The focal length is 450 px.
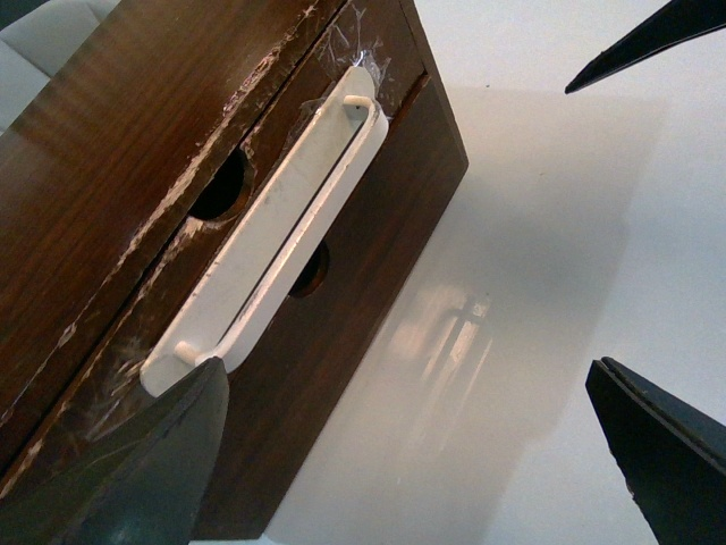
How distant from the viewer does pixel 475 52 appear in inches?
19.27

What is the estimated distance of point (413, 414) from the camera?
0.322 metres

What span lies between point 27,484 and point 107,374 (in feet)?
0.161

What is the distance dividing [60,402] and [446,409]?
0.229m

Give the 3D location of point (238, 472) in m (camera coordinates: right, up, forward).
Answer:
(-0.075, -0.118, 0.274)

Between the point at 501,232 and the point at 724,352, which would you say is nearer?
the point at 724,352

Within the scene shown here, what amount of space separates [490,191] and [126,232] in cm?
29.4

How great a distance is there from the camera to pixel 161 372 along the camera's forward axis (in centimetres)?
20.1

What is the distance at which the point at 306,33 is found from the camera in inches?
8.69

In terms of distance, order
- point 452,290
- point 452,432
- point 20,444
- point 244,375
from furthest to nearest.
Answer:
point 452,290 → point 452,432 → point 244,375 → point 20,444

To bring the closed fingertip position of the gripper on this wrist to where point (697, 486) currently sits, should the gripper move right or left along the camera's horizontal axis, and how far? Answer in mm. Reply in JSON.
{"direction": "right", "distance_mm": 45}

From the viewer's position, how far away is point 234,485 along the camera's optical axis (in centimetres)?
27.4

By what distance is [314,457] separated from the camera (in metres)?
0.337

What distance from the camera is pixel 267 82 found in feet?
0.694

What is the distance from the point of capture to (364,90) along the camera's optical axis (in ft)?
0.825

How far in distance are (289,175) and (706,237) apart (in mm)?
276

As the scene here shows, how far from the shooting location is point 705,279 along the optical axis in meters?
0.286

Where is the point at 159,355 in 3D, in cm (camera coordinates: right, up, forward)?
(-8.9, -3.4, 19.8)

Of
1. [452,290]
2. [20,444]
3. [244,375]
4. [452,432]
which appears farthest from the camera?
[452,290]

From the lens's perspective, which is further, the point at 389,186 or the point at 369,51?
the point at 389,186

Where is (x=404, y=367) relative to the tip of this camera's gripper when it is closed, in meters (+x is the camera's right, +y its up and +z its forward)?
(0.023, -0.046, 0.242)

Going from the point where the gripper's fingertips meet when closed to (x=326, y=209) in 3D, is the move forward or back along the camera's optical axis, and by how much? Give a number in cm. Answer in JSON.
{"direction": "forward", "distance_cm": 11.4}

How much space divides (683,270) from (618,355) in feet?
0.238

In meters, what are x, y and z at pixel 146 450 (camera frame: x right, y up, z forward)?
(-0.034, -0.027, 0.070)

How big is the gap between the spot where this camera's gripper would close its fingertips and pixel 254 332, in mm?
112

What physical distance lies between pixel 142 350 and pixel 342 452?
183 millimetres

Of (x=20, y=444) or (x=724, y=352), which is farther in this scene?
(x=724, y=352)
